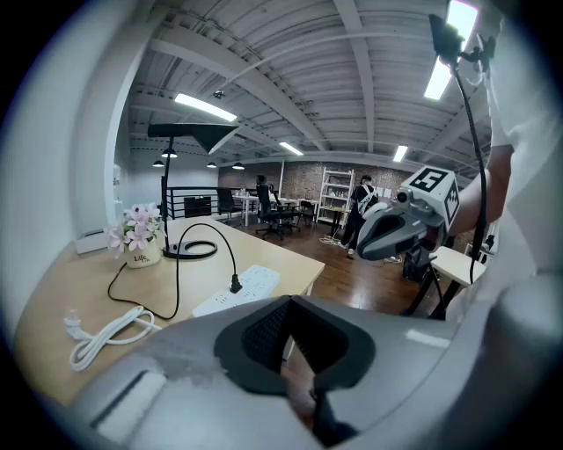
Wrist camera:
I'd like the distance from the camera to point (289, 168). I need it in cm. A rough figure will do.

492 centimetres

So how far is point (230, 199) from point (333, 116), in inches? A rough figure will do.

120 inches

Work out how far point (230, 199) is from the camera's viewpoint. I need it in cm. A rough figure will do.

290 centimetres

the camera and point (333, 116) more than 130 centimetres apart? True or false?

true

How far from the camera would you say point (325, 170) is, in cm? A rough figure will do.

407 centimetres

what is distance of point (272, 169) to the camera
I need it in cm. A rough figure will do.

504 centimetres

